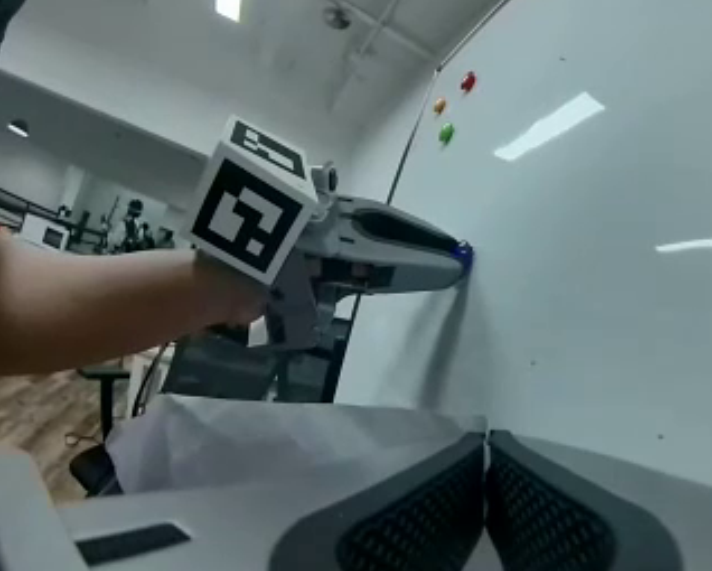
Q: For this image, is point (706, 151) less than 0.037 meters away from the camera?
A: no
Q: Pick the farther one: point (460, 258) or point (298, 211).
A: It would be point (460, 258).
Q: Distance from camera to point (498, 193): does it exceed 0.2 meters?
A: yes
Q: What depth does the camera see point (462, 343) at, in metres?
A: 0.250 meters.
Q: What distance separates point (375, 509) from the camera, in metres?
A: I'd estimate 0.070 meters.
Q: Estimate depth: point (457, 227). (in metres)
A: Point (457, 227) sits about 0.314 meters away.
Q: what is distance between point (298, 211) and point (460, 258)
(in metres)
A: Just about 0.130 meters.
